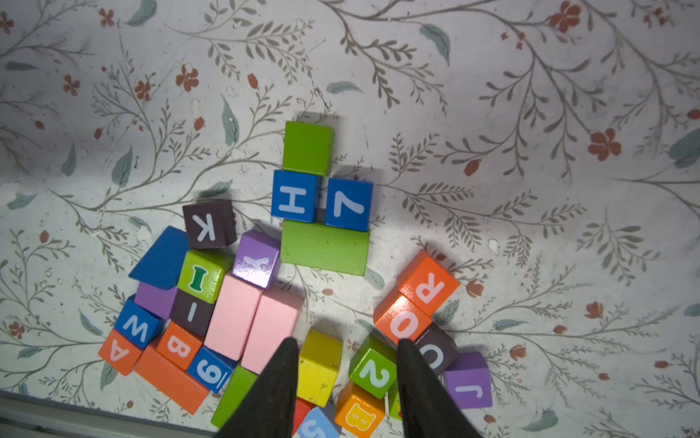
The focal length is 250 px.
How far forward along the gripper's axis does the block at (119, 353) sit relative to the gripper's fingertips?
6.7 cm

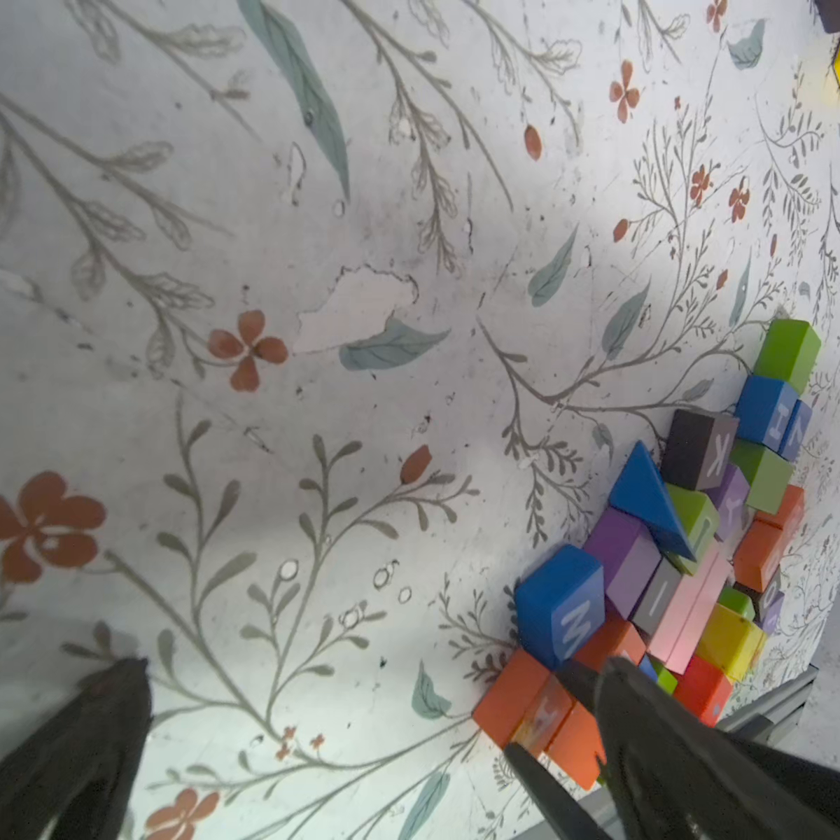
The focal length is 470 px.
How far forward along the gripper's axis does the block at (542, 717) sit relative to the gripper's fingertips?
4.2 cm

